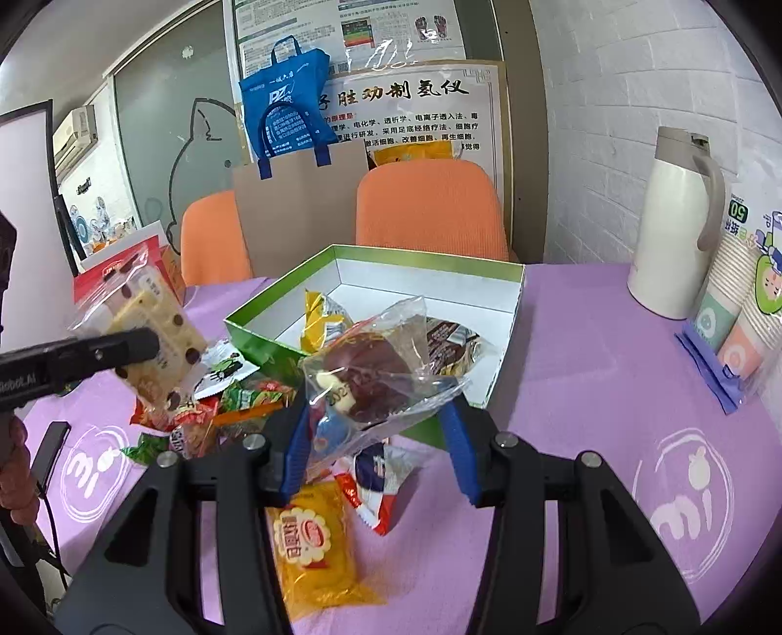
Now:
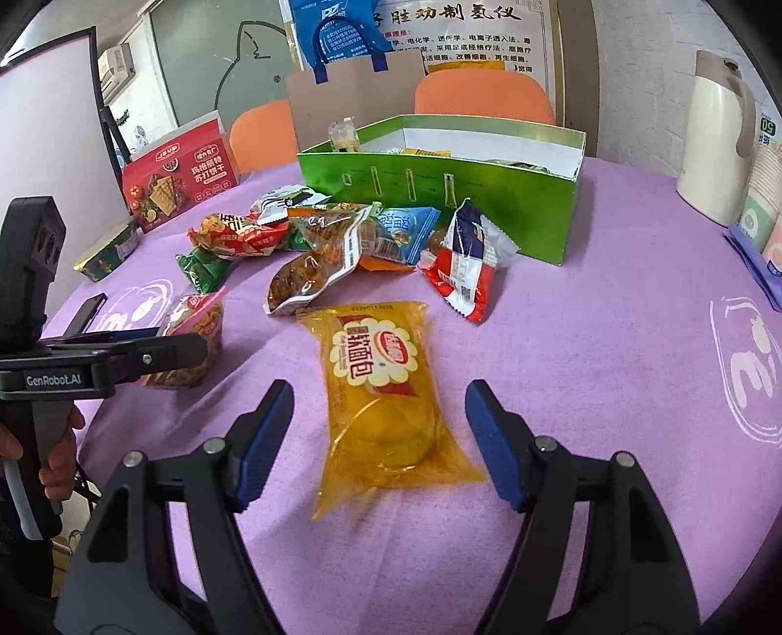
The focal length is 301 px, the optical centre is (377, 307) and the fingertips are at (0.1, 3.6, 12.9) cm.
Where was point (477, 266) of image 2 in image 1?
[378, 496]
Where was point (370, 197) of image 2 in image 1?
[294, 377]
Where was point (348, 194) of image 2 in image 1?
[274, 369]
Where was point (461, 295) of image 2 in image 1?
[368, 510]
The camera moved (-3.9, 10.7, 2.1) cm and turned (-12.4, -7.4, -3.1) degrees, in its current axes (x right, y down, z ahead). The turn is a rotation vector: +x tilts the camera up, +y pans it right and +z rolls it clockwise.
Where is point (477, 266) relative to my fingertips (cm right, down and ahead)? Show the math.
In image 1: (378, 496)
Lens distortion: too large to triangulate
Depth by eye ≈ 16.4 cm
Right of the camera ≈ 5.7 cm
Down from the camera ≈ -2.3 cm
From the fingertips = (right, down, depth) − fingertips = (5.7, -2.3, 16.4) − (0.1, 3.6, 12.9) = (5.6, -5.9, 3.5) cm
Between the fingers? no
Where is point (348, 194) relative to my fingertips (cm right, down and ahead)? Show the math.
In image 1: (274, 369)
Lens distortion: too large to triangulate
Depth by eye ≈ 28.7 cm
Right of the camera ≈ -2.9 cm
Down from the camera ≈ -11.3 cm
From the fingertips = (right, down, depth) − fingertips = (-2.9, -11.3, 28.7) − (0.1, 3.6, 12.9) = (-3.0, -14.9, 15.8) cm
Between the fingers? no
